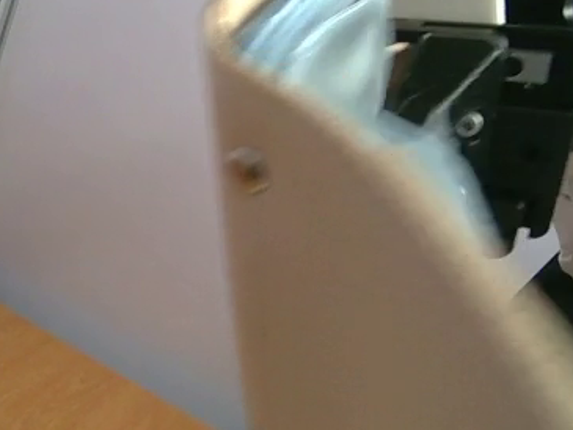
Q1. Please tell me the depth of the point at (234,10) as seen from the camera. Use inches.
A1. 3.5 in

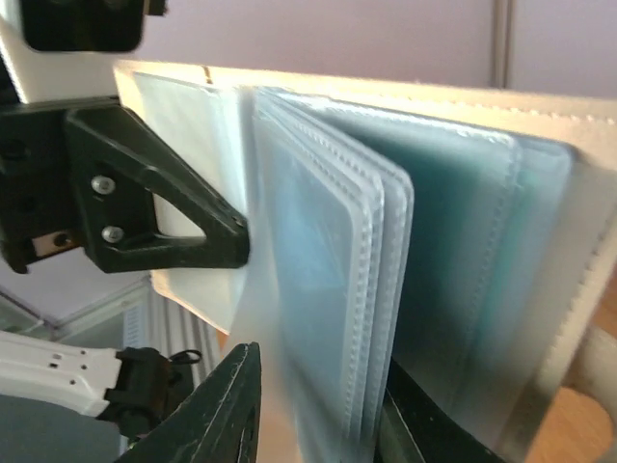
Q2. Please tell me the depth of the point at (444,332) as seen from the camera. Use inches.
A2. 3.3 in

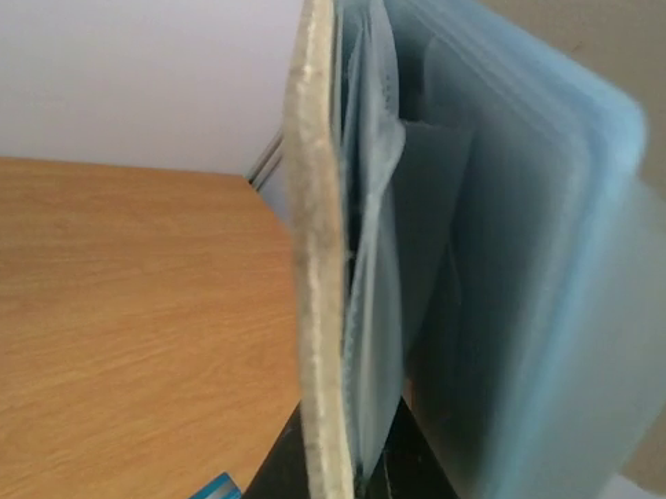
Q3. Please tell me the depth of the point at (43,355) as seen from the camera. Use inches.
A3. 19.2 in

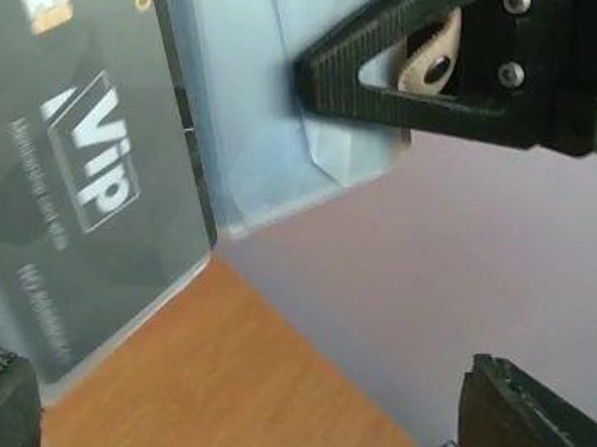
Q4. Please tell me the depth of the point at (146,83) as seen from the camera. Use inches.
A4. 5.6 in

